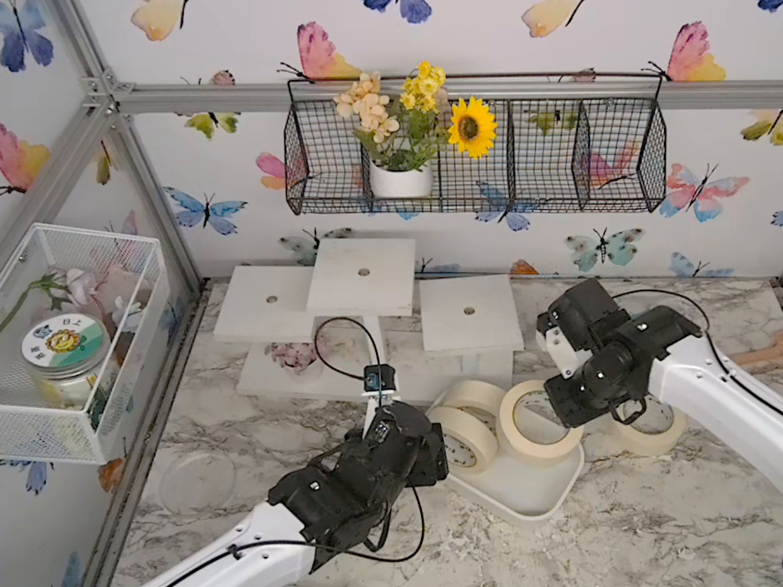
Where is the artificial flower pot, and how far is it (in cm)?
(401, 150), 94.4 cm
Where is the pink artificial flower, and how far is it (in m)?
(294, 355), 0.988 m
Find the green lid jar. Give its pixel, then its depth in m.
(63, 353), 0.656 m
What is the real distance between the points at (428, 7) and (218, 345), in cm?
66.8
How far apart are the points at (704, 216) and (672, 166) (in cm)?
13.4
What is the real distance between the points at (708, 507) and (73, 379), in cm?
85.4
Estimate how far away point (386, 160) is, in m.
0.946
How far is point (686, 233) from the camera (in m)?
1.173
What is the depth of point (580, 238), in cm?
121.0
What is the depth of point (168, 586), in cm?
46.9
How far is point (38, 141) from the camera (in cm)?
83.8
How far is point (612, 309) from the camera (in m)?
0.681
